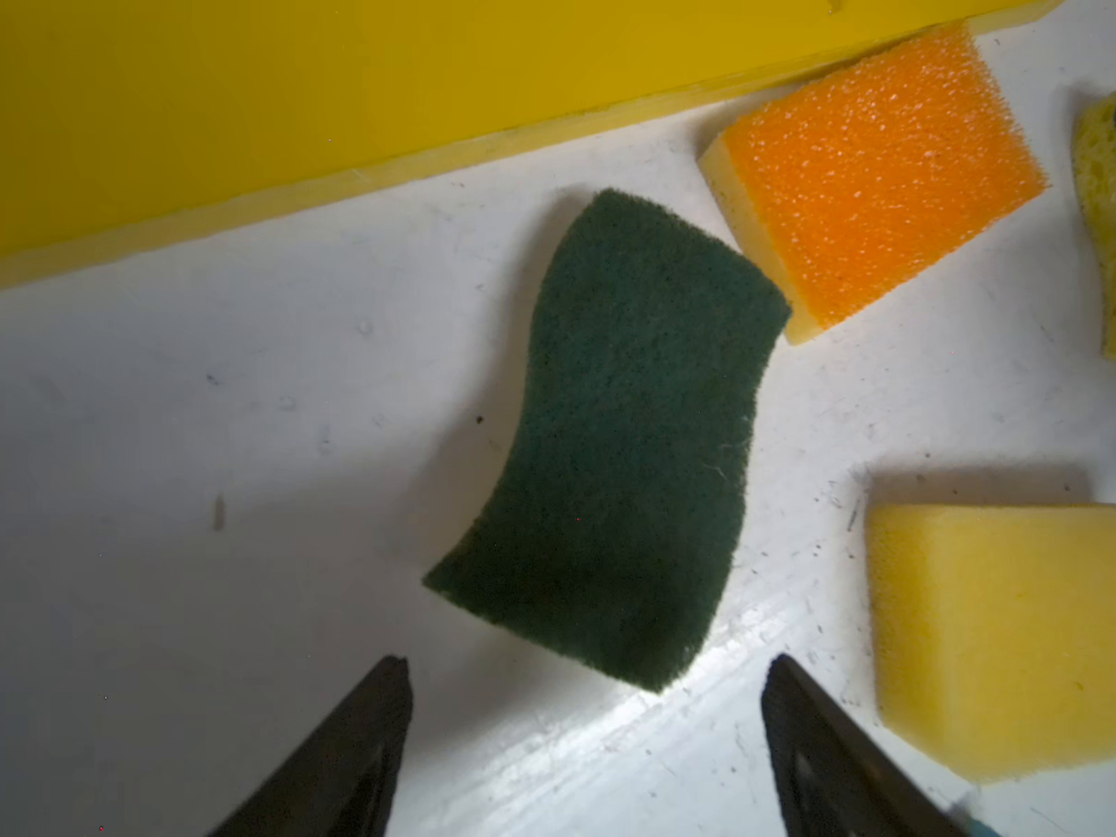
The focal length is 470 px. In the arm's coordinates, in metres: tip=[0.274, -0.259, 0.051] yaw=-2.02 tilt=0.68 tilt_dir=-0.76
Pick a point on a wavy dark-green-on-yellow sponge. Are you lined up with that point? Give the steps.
Wavy dark-green-on-yellow sponge: pixel (626, 441)
Spot straight below the gripper: (565, 648)
Error right in the picture ≈ 0.016 m
Error up in the picture ≈ 0.047 m
Picture right, in the arm's axes = (cos(yaw), sin(yaw)) = (cos(-2.02), sin(-2.02)) = (-0.434, -0.901)
Picture up, in the arm's axes = (-sin(yaw), cos(yaw)) = (0.901, -0.434)
Move = error right * picture right + error up * picture up = 0.016 * (-0.434, -0.901) + 0.047 * (0.901, -0.434) = (0.035, -0.035) m
New position = tip + move = (0.274, -0.259) + (0.035, -0.035) = (0.309, -0.294) m
Distance to move = sqrt(0.035^2 + (-0.035)^2) = 0.049 m
Lined up (within 0.02 m)? 0.049 >= 0.02, so no
